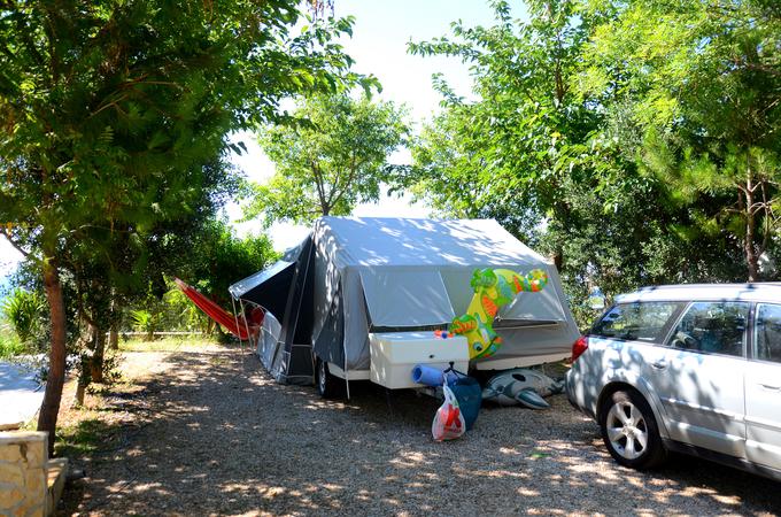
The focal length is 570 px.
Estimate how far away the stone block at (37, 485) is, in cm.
367.0
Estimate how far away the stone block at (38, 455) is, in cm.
369.5
